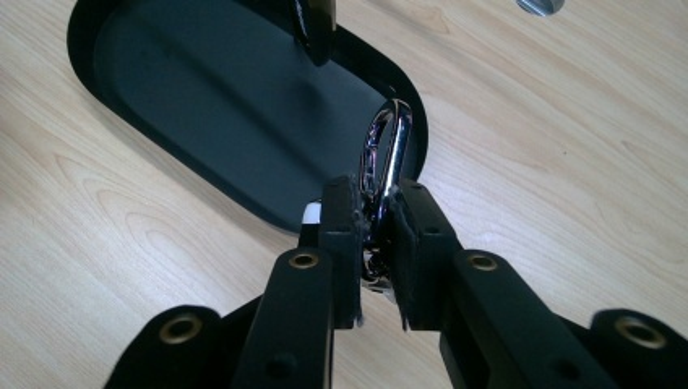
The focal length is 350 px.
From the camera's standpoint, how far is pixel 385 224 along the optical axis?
0.320ft

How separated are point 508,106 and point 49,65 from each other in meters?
0.383

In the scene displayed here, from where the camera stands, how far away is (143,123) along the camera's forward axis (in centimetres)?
27.7

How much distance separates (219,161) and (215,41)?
107 mm

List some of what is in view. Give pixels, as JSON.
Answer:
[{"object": "shiny metal clip", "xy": [388, 146]}]

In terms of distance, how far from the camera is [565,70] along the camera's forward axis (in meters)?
0.309

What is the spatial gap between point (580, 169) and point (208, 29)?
0.331 meters

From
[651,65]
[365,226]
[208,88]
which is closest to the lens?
[365,226]

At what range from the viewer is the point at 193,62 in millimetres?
292

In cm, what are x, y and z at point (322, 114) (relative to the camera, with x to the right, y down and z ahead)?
(-1.7, -6.5, 28.5)

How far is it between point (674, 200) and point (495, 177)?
0.147 m

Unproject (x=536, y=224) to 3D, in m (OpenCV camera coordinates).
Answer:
(0.150, 0.024, 0.273)

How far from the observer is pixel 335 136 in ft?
0.922

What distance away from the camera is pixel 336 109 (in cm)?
28.6

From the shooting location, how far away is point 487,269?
0.071 metres

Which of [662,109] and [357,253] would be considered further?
[662,109]

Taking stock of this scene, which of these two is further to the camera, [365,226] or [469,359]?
[365,226]

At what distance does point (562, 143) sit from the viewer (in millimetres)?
291
